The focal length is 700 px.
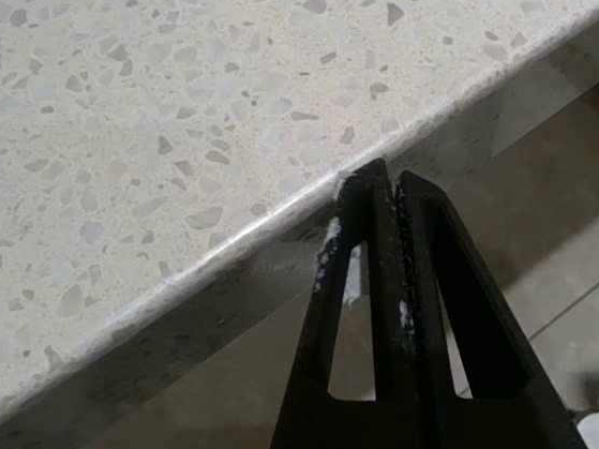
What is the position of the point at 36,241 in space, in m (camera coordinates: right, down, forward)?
(-0.045, 0.003, 0.122)

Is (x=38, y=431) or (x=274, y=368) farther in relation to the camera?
(x=274, y=368)

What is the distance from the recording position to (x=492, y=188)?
1071 millimetres

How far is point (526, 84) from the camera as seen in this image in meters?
0.139

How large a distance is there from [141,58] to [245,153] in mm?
31

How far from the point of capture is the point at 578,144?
1086mm

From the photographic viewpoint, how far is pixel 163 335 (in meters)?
0.121

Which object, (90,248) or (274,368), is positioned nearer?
(90,248)

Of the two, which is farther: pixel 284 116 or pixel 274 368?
pixel 274 368

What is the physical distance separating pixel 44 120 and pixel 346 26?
0.061m

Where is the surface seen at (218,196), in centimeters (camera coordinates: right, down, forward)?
(-1.4, -0.5, 12.2)

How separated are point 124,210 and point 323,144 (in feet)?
0.120

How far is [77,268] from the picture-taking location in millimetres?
119

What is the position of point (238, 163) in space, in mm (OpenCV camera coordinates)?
(-11, -11, 124)

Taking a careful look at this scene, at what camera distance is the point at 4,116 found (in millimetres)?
134

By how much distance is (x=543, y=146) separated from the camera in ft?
3.579

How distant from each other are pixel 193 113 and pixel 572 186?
1.024 meters

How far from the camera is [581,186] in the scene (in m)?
1.052

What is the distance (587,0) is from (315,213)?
7.3 centimetres

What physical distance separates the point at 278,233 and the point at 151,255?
0.071ft

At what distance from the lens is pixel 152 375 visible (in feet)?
0.422
